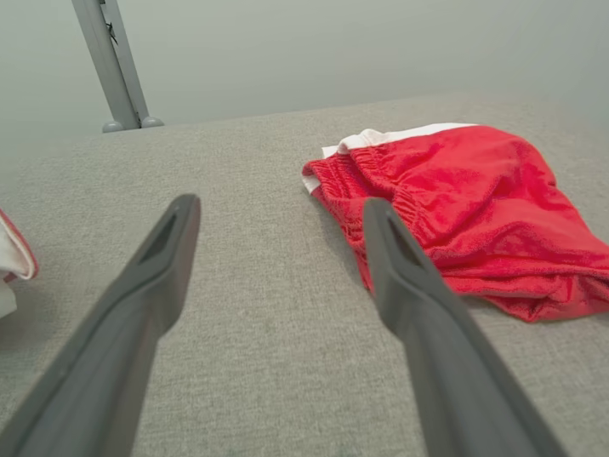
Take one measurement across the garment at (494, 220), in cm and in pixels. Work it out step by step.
True span ≈ 18.1 cm
Endpoints: (304, 181), (604, 243)
Apparent span = sqrt((604 - 304)^2 + (243 - 181)^2) = 306 px
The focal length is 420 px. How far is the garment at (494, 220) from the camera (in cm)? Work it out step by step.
Distance = focal length * true span / apparent span = 420 * 18.1 / 306 = 24.8 cm
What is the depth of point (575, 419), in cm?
17.1
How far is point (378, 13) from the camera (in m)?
0.65
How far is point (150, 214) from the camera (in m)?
0.30
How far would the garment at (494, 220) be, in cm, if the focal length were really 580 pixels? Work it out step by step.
Distance = focal length * true span / apparent span = 580 * 18.1 / 306 = 34.3 cm
